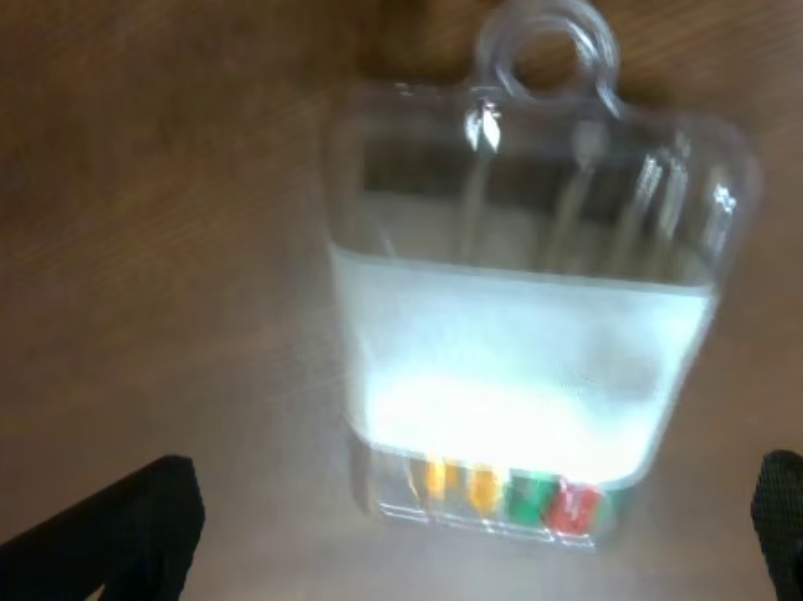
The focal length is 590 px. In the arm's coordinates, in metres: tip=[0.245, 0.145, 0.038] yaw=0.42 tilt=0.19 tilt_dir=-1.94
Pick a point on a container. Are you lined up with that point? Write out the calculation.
Container: pixel (538, 212)
Going straight down, the gripper lands at: (493, 389)
Gap right in the picture ≈ 0.006 m
Gap up in the picture ≈ 0.025 m
Picture right, in the arm's axes = (cos(yaw), sin(yaw)) = (cos(0.42), sin(0.42)) = (0.913, 0.408)
Picture up, in the arm's axes = (-sin(yaw), cos(yaw)) = (-0.408, 0.913)
Move = gap right × picture right + gap up × picture up = 0.006 × (0.913, 0.408) + 0.025 × (-0.408, 0.913) = (-0.005, 0.025) m
Goal = tip + move = (0.245, 0.145) + (-0.005, 0.025) = (0.240, 0.170) m
Length of the move = √((-0.005)² + 0.025²) = 0.025 m
Lined up (within 0.02 m)? 0.025 ≥ 0.02, so no
